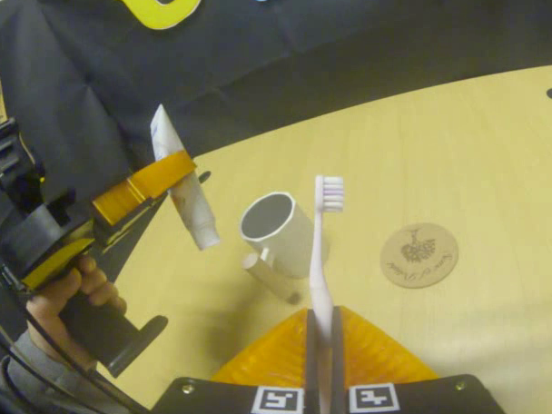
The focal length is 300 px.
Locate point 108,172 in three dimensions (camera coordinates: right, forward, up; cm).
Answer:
(-65.5, 99.0, 13.8)

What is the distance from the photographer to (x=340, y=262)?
0.366 meters

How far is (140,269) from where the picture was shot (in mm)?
629

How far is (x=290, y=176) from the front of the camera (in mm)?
580

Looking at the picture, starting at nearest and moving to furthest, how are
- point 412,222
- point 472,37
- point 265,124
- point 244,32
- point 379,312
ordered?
point 379,312, point 412,222, point 472,37, point 244,32, point 265,124

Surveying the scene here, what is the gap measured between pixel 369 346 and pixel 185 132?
3.162 feet

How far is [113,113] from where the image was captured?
979 millimetres

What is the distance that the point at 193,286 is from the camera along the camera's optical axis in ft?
1.590

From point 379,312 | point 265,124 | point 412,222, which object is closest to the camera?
point 379,312

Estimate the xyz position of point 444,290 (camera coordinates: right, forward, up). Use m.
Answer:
(0.175, 0.263, -0.106)

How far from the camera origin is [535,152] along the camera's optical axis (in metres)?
0.296

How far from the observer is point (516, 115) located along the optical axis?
14.17 inches

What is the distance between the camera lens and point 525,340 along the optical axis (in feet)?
0.558

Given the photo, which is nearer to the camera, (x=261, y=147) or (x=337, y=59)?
(x=337, y=59)

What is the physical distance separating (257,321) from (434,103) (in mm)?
572

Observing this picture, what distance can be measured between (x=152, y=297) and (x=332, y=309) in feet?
1.616

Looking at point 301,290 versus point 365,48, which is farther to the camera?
point 365,48

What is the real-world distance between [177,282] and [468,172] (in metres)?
0.537

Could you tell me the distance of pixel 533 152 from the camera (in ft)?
0.978

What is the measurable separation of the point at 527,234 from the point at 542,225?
26 millimetres

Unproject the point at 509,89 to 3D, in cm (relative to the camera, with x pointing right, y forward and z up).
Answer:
(47.4, 41.1, 27.3)

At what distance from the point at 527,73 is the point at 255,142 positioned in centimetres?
75.0

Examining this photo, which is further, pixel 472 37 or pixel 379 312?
pixel 472 37
